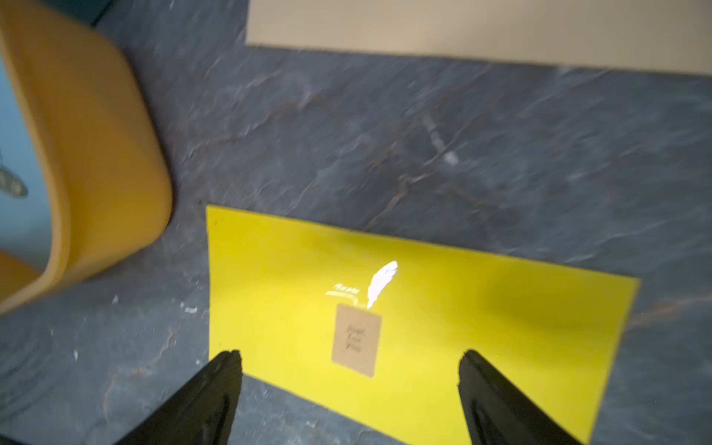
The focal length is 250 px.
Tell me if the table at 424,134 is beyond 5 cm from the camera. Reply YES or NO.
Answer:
YES
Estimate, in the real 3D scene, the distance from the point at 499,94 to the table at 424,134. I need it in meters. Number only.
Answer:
0.032
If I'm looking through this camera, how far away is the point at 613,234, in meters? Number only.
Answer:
0.096
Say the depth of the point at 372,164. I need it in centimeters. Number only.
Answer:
12.6
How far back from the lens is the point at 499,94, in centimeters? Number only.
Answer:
10.3
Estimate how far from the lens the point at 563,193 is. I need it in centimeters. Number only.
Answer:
10.0
